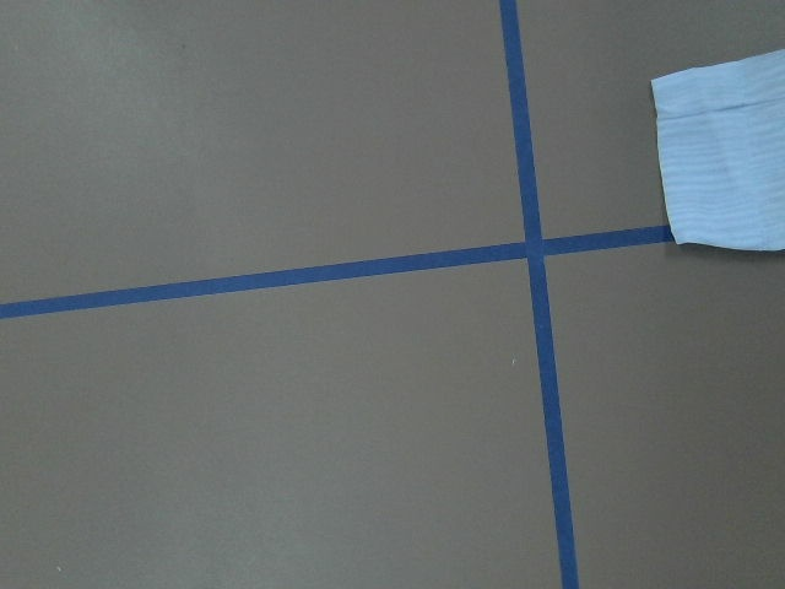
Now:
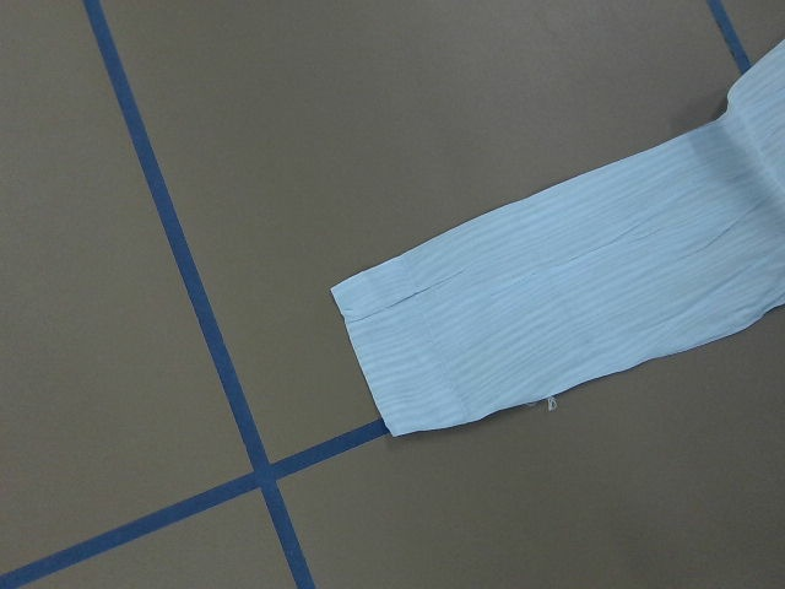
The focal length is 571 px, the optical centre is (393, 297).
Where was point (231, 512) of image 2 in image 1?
[494, 273]
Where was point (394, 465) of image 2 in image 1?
[667, 275]
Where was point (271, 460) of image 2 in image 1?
[545, 236]
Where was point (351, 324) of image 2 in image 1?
[663, 121]
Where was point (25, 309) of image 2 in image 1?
[349, 33]
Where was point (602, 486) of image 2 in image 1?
out of view
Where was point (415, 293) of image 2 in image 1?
[743, 104]
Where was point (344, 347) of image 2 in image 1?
[648, 143]
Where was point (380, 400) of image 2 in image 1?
[673, 206]
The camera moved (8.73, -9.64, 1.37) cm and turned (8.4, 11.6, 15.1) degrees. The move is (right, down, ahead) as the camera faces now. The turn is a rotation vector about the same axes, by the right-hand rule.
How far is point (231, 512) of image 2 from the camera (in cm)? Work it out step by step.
In image 1: (494, 273)
Lens distortion: small
Corrected for the turn = (494, 273) rotated by (-8.4, -11.6, -15.1) degrees = (380, 346)
Disparity in y = 346 - 512 = -166 px
Pixels from centre = 346 - 297 = 49 px
Depth = (focal length * move down - pixels from centre * move ahead) / disparity = (571 * (-9.64) - 49 * 1.37) / (-166) = (-5504.44 - 67.13) / (-166) = -5571.57 / (-166) = 33.6 cm
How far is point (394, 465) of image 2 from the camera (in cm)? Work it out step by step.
In image 1: (667, 275)
Lens distortion: small
Corrected for the turn = (667, 275) rotated by (-8.4, -11.6, -15.1) degrees = (533, 306)
Disparity in y = 306 - 465 = -159 px
Pixels from centre = 306 - 297 = 9 px
Depth = (focal length * move down - pixels from centre * move ahead) / disparity = (571 * (-9.64) - 9 * 1.37) / (-159) = (-5504.44 - 12.33) / (-159) = -5516.77 / (-159) = 34.7 cm
